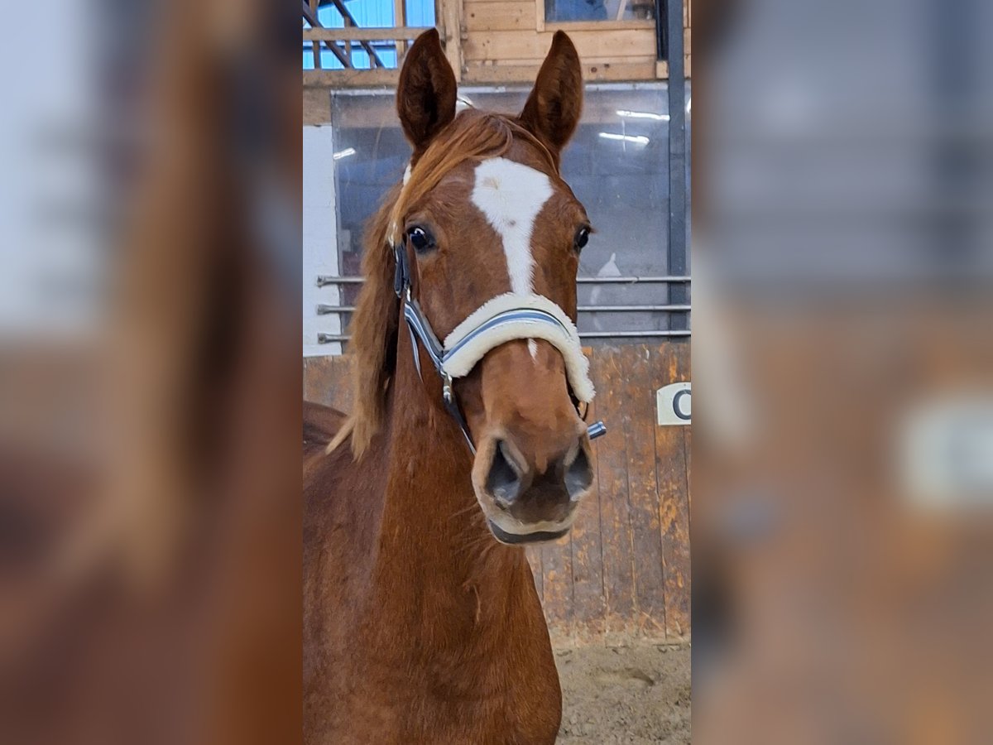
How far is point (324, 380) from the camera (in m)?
2.836
